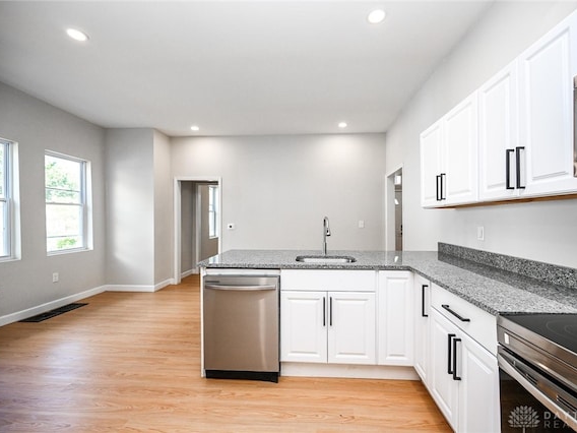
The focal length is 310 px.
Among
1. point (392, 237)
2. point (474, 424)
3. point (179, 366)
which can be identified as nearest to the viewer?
point (474, 424)

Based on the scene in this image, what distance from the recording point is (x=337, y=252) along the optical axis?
10.2 feet

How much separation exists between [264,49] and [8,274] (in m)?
3.96

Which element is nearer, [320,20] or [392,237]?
[320,20]

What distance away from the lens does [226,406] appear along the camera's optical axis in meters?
2.14

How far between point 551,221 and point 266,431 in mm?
2003

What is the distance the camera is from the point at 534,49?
1355mm

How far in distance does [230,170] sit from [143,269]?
7.70 feet

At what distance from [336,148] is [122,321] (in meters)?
4.33

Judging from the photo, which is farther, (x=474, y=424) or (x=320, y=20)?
(x=320, y=20)

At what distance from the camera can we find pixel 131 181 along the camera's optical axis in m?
5.56

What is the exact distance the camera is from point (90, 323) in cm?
388

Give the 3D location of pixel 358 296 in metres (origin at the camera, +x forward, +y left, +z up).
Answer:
(2.35, -0.53, -0.60)

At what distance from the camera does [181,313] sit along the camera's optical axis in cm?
427

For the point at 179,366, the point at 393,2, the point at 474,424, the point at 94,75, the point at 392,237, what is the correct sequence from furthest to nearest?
the point at 392,237, the point at 94,75, the point at 179,366, the point at 393,2, the point at 474,424

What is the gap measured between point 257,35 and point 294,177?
10.9 ft

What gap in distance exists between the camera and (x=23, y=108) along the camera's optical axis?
13.3 ft

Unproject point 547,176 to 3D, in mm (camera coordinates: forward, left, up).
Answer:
(1306, -1105, 172)

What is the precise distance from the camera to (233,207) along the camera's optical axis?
5976 mm

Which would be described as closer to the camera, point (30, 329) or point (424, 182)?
point (424, 182)

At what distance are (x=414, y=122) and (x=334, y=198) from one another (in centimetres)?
220

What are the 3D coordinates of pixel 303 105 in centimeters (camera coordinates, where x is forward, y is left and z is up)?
(435, -21, 155)

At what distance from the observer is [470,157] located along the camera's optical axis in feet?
6.34
